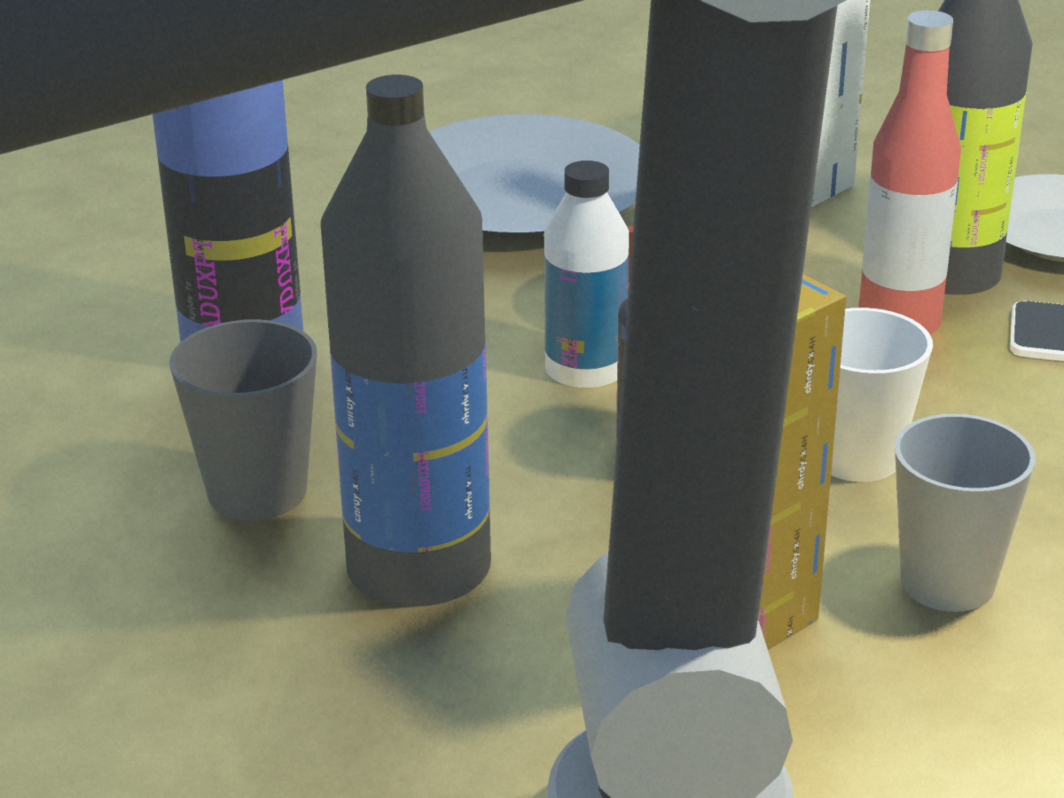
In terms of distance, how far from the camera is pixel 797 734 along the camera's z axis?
3.492 feet

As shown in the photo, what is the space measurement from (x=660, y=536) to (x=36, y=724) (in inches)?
16.05

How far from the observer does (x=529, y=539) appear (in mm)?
1216

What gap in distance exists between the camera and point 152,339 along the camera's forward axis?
1.43 meters

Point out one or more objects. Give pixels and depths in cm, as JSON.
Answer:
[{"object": "bottle", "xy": [913, 183], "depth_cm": 134.8}]

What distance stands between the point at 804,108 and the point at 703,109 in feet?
0.13

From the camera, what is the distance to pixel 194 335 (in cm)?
122.9

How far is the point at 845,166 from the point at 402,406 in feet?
2.10

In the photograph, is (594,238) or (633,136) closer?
(594,238)

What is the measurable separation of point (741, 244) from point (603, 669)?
0.23 metres

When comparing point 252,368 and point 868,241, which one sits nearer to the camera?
point 252,368

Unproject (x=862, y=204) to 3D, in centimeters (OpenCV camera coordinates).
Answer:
(26.7, -15.7, 159.4)

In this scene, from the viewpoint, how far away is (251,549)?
1.21m

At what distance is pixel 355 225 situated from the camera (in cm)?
104.1

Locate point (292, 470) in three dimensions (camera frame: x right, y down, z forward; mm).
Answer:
(-149, 44, 1225)

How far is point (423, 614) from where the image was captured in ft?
3.79

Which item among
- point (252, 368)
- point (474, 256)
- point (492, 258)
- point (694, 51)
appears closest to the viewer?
point (694, 51)

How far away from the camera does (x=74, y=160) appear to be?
5.503ft
